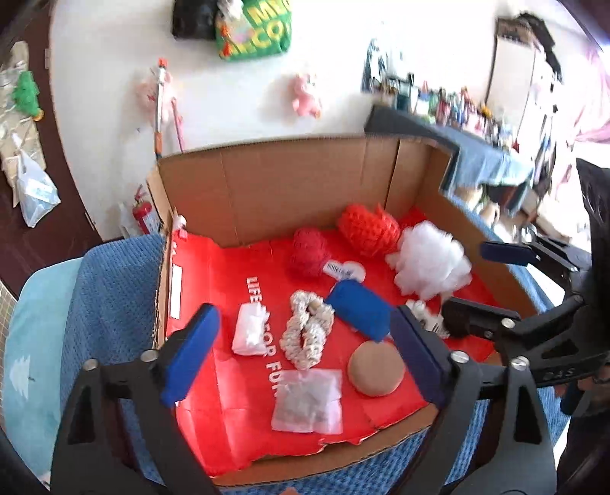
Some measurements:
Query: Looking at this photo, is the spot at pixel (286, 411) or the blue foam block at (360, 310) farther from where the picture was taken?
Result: The blue foam block at (360, 310) is farther.
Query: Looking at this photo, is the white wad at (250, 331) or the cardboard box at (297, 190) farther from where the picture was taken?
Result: The cardboard box is farther.
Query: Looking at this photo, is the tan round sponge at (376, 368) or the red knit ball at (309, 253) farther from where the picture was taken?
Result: The red knit ball is farther.
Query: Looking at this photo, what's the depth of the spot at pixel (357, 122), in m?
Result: Close to 1.251 m.
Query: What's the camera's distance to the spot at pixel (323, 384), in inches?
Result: Roughly 6.9 in from the viewpoint.
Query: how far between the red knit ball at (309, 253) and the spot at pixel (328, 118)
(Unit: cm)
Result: Close to 118.1 cm.
